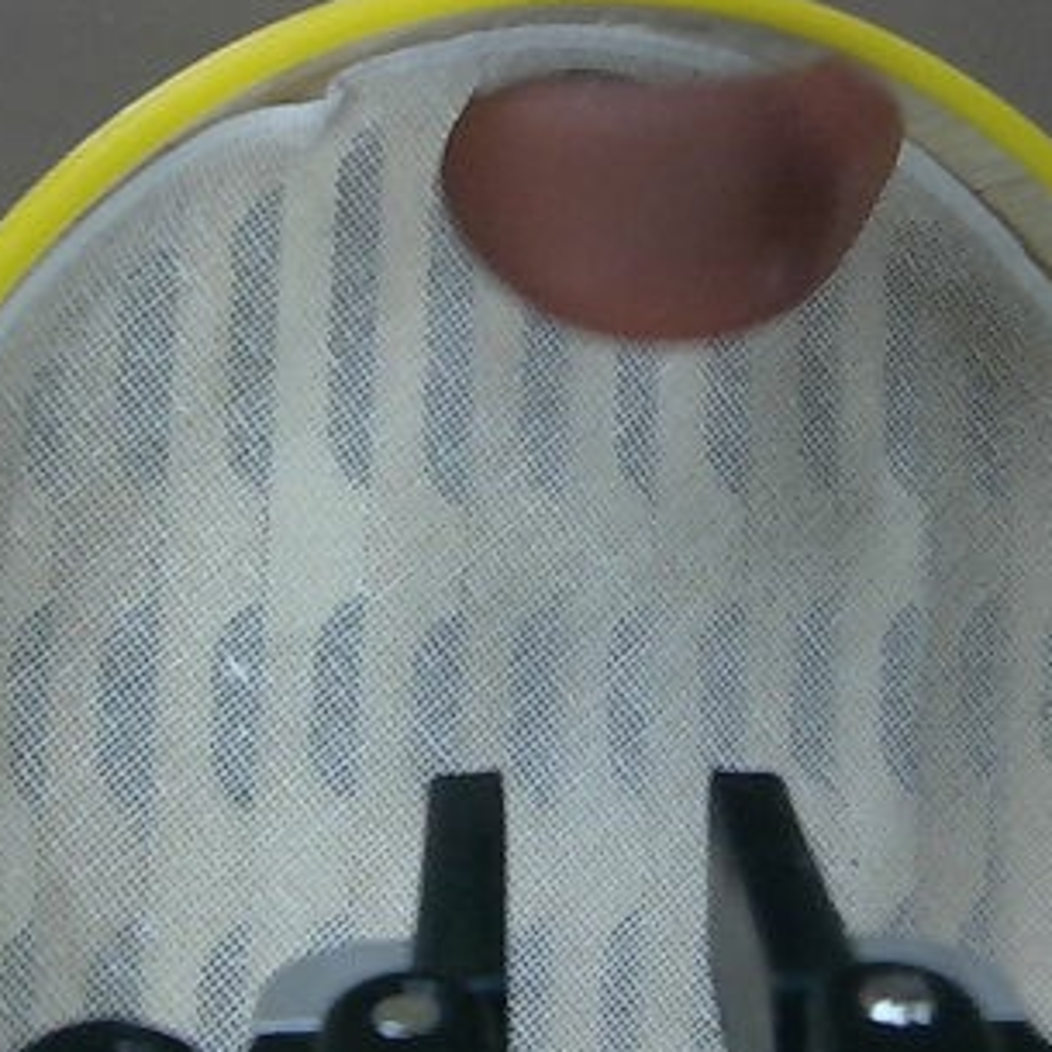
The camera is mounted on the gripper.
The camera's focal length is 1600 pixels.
the glossy reddish-brown bun at (636, 208) major axis length: 7.4cm
the glossy reddish-brown bun at (636, 208) measured width: 4.3cm
depth to the glossy reddish-brown bun at (636, 208): 27.1cm
